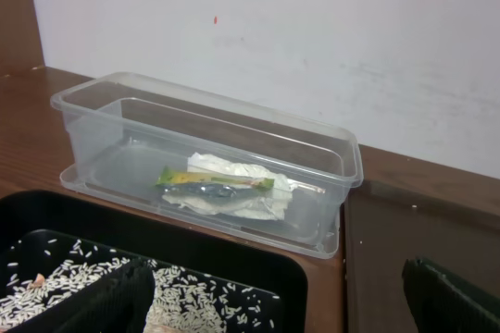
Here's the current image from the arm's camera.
Operator: Looking down the gripper's axis, how far ahead of the tips is the rice-strewn black tray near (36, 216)?
Robot: The rice-strewn black tray is 15.8 cm ahead.
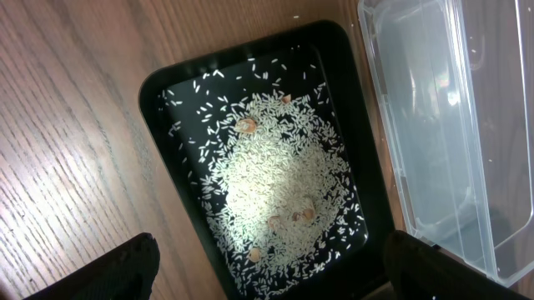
Operator: Looking down the gripper's axis, how far ahead of the tips is the rice-strewn black tray near (310, 49)?
Robot: The rice-strewn black tray near (310, 49) is 22.4 cm ahead.
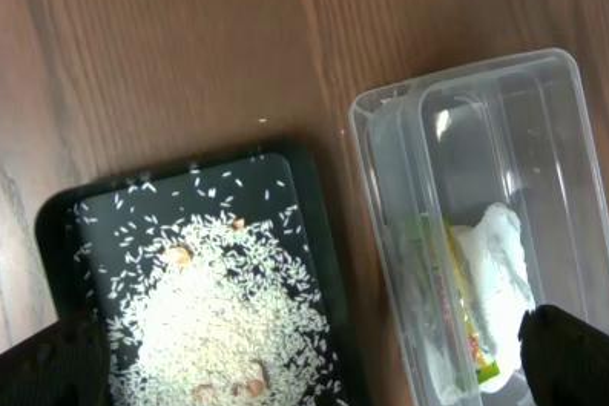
Operator: Looking down the gripper's axis, how far ahead of the tips is the rice-strewn black tray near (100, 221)?
Robot: The rice-strewn black tray is 23.0 cm ahead.
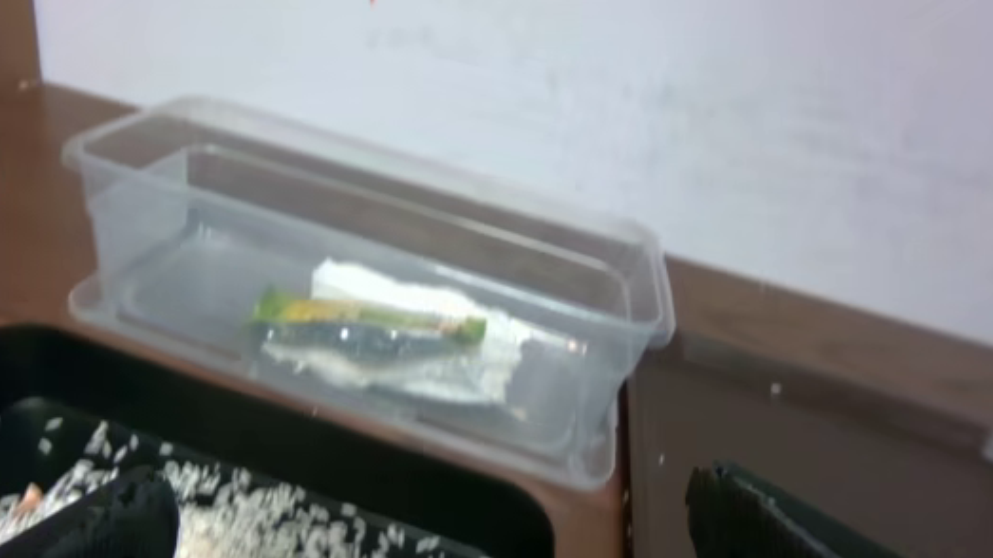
Operator: Looking down the gripper's axis, how far ahead of the tips is the rice-strewn black tray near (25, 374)?
Robot: The rice-strewn black tray is 17.5 cm ahead.
